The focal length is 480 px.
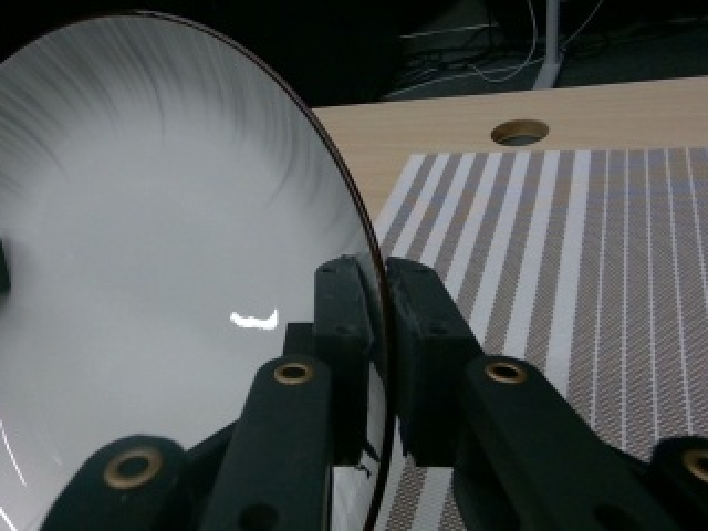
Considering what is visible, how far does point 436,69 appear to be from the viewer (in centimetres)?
216.8

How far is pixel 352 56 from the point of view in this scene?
1.848 metres

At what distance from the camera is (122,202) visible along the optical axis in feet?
0.508

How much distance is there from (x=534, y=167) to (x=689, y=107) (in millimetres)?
142

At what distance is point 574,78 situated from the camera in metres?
1.838

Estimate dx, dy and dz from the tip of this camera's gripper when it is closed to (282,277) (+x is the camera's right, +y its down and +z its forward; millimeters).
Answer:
(-22, -3, 16)

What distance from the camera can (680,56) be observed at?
69.73 inches

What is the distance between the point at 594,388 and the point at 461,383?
208 mm

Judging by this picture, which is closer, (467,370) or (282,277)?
(467,370)

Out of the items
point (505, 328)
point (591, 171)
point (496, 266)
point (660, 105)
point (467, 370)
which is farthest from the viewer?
point (660, 105)

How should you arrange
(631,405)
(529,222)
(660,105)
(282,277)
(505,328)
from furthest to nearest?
(660,105), (529,222), (505,328), (631,405), (282,277)

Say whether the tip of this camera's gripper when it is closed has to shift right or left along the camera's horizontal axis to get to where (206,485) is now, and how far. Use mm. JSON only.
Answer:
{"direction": "left", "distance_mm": 22}

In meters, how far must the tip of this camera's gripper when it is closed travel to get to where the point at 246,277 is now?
0.041

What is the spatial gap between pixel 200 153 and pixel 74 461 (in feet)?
0.366

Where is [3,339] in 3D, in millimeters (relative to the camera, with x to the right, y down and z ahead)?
(-126, 27, 166)

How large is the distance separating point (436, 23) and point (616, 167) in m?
2.224

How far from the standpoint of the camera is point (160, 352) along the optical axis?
0.151 meters

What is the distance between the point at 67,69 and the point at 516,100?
449mm

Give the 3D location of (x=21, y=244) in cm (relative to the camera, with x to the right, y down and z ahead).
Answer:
(-11.9, -0.7, 16.4)

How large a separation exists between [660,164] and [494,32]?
85.20 inches

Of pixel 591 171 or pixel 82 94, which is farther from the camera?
pixel 591 171

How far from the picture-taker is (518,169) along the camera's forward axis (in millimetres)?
401

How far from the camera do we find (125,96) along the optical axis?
0.135m

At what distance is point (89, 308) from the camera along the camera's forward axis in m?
0.161

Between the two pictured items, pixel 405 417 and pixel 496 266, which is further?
pixel 496 266

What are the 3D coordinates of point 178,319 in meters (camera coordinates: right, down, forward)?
(-0.056, 0.017, 0.149)

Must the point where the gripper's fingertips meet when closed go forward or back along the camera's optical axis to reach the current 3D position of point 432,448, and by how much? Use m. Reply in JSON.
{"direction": "back", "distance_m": 0.035}
